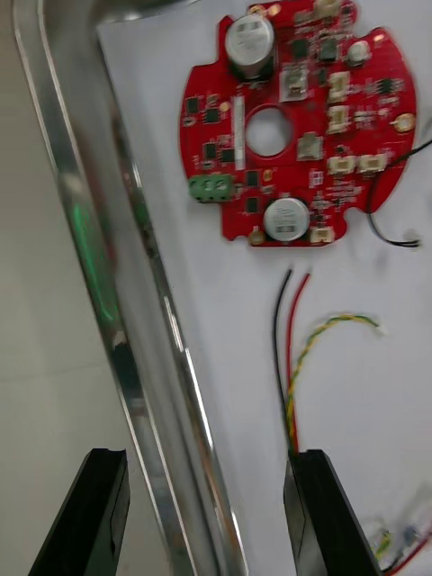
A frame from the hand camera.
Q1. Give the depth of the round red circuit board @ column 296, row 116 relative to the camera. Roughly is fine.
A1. 5 inches

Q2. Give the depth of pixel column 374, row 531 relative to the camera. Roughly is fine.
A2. 7 inches

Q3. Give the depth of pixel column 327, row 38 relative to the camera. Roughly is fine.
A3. 5 inches

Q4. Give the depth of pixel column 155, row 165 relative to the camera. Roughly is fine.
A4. 6 inches

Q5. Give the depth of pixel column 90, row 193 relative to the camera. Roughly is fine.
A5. 5 inches

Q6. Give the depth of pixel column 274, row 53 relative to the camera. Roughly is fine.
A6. 5 inches

